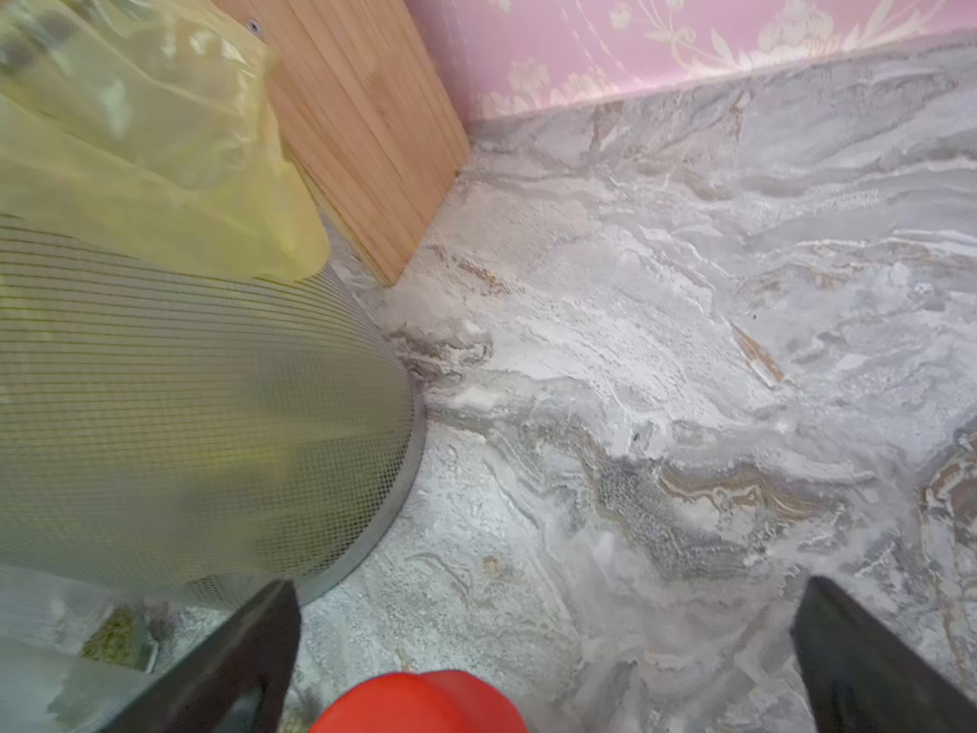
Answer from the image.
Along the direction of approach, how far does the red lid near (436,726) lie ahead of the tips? Around 0.7 cm
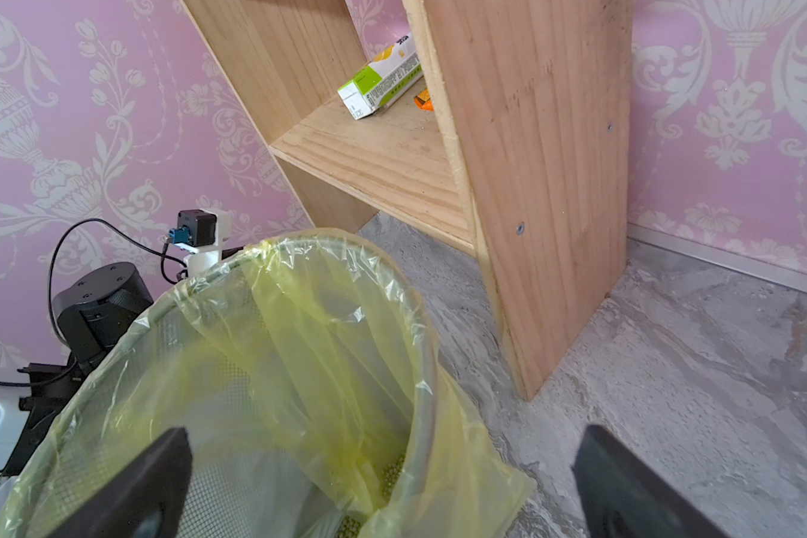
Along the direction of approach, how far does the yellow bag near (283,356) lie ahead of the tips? Around 18.4 cm
